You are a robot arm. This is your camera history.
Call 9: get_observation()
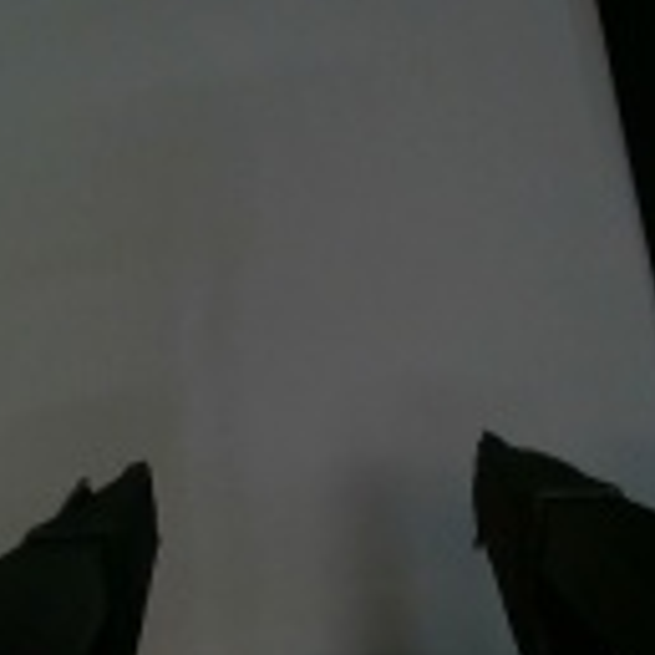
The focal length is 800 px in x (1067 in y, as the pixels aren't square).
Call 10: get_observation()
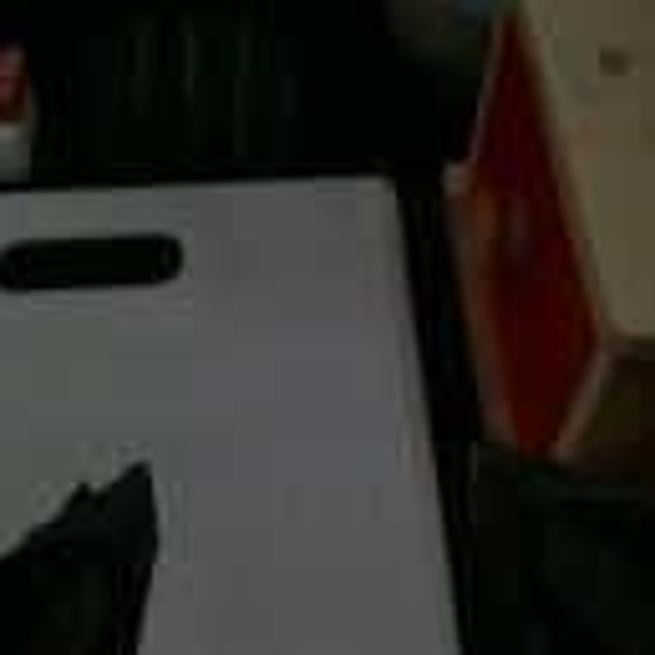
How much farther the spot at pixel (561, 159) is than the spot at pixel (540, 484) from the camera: 10.0 centimeters.
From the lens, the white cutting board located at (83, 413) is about 27.9 centimeters away.
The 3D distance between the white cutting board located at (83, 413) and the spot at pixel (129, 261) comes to 5.5 centimeters.
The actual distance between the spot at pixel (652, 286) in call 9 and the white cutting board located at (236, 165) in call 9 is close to 10.6 centimeters.
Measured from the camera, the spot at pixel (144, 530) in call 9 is 13.7 centimeters away.
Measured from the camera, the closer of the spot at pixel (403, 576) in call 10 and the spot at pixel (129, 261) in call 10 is the spot at pixel (403, 576) in call 10.
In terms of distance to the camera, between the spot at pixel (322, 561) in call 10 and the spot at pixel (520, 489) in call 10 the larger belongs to the spot at pixel (322, 561) in call 10.
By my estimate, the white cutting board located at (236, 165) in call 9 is 21.4 centimeters from the camera.
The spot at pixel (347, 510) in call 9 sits 19.0 centimeters from the camera.
